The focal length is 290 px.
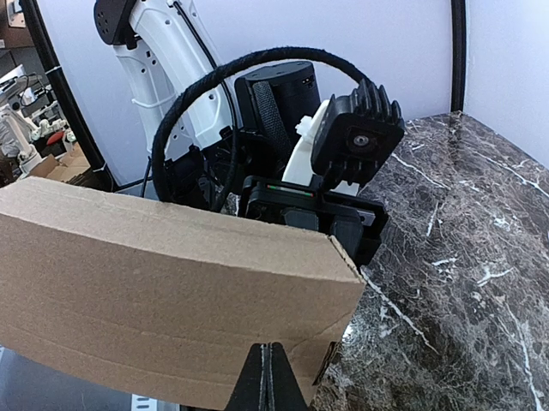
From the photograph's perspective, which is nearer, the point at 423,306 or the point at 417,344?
the point at 417,344

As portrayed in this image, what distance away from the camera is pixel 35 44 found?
455 millimetres

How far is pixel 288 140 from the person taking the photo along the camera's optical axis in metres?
0.230

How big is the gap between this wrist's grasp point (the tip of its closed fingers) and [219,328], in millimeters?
24

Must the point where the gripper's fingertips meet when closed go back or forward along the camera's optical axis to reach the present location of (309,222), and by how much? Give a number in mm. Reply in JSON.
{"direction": "forward", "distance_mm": 70}

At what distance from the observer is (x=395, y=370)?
26.5 cm

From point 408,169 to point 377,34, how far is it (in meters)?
0.347

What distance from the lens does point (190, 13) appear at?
254mm

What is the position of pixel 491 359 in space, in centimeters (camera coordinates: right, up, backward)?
(25.5, -17.3, -23.3)

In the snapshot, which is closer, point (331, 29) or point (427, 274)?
point (427, 274)

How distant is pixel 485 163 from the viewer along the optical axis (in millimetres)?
487

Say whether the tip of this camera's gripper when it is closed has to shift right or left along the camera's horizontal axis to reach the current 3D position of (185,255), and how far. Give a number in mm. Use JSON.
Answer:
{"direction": "left", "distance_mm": 29}

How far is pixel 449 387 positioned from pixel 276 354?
0.282m

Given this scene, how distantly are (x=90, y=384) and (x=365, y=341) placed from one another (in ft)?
1.219

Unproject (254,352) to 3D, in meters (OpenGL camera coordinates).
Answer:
(-0.004, -0.045, -0.083)

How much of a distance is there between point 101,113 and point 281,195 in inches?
24.57

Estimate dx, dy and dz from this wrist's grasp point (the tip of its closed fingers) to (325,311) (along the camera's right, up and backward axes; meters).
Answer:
(0.023, 0.011, -0.016)

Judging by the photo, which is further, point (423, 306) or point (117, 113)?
point (117, 113)

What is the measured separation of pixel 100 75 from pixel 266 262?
26.06 inches

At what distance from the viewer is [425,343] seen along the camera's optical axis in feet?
0.912

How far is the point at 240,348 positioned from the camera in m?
0.112

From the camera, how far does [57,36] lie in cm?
46.5

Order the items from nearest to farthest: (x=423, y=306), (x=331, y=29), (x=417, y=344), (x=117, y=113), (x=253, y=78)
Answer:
(x=253, y=78), (x=417, y=344), (x=423, y=306), (x=331, y=29), (x=117, y=113)

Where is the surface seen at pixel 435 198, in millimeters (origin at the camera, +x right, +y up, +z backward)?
(292, 15, -451)

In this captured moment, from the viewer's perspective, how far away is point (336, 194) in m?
0.188

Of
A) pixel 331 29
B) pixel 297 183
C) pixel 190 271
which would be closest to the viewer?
pixel 190 271

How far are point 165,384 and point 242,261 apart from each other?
0.078 metres
